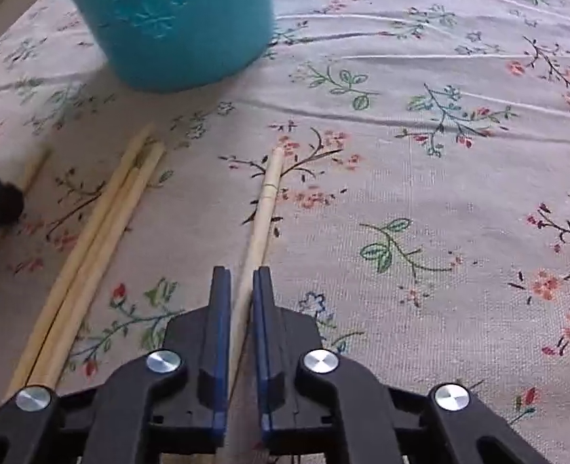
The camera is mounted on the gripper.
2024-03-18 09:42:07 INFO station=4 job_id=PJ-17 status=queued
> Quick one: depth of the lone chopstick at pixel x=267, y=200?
about 15.5 centimetres
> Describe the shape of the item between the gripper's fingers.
Long, thin and straight
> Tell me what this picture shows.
A black gripper is positioned around a thin wooden stick on a floral cloth, with more sticks to the left and a teal container behind.
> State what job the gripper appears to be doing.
It seems to be picking up or placing a thin wooden stick.
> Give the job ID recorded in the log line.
The job ID is PJ-17.
